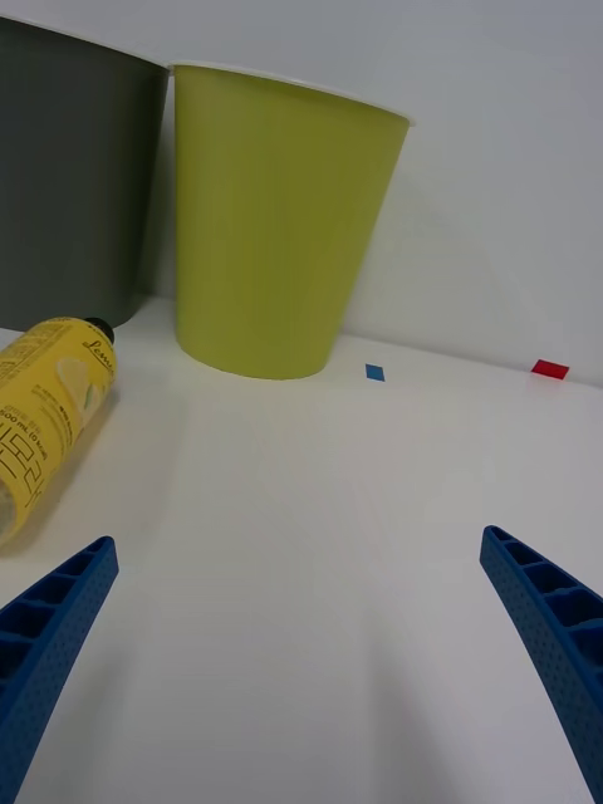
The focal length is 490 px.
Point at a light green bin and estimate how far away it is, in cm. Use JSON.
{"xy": [275, 214], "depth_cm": 37.2}
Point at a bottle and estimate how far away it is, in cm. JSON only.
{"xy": [47, 386], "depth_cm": 25.4}
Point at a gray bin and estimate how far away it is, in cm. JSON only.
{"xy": [78, 146], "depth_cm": 37.2}
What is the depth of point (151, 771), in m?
0.164
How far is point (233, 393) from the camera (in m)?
0.414
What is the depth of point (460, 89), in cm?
48.4
